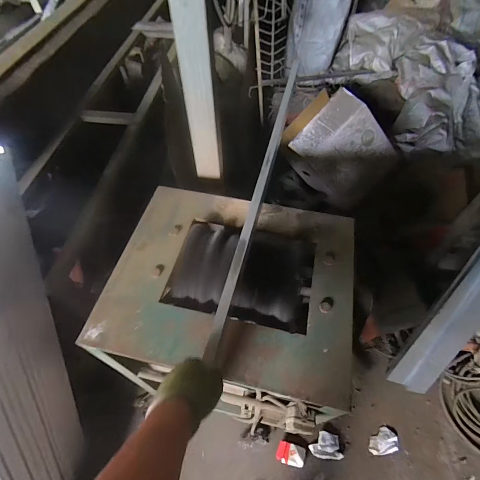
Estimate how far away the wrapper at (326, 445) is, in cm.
115.3
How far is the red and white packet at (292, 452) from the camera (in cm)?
116.0
